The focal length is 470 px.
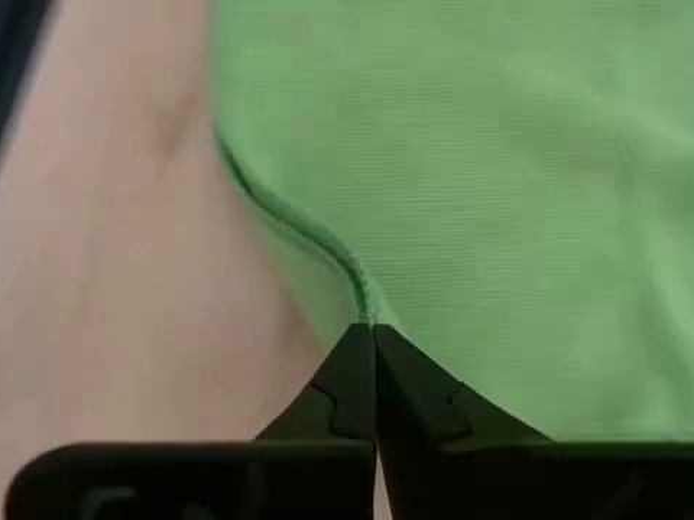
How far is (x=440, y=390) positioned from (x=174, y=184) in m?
0.116

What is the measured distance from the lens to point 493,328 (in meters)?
0.153

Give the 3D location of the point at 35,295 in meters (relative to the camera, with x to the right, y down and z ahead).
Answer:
(-0.097, 0.011, 0.142)

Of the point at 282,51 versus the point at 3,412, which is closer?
the point at 3,412

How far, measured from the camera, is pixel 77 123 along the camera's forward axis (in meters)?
0.152

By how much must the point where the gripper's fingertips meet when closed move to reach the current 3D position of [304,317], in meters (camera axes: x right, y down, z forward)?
(-0.021, -0.001, 0.040)

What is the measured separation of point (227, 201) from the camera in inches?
6.03

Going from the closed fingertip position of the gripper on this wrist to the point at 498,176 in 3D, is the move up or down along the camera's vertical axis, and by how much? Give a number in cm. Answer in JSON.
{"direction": "up", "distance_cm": 4.8}

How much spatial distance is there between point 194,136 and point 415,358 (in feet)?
0.365

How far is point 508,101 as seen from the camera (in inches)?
6.52

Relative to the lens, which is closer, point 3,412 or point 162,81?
point 3,412

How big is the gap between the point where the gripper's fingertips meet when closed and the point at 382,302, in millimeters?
40

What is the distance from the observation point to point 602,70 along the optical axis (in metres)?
0.174

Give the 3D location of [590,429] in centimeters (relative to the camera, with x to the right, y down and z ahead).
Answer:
(7.7, 5.4, 15.0)

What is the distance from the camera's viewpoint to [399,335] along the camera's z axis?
0.328ft

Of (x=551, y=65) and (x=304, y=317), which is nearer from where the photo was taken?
(x=304, y=317)

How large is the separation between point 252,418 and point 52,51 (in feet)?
0.457

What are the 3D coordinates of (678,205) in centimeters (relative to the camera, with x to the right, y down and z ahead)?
(11.8, -1.9, 16.8)

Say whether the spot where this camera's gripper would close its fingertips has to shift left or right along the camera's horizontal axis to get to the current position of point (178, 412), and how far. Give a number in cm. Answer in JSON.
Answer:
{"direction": "left", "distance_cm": 5.9}

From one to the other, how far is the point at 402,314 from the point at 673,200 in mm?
107

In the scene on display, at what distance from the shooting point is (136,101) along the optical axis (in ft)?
0.510

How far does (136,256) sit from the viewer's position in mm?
147

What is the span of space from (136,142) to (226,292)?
5.9 centimetres

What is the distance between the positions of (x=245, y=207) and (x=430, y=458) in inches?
4.30

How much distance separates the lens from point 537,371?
6.00 inches
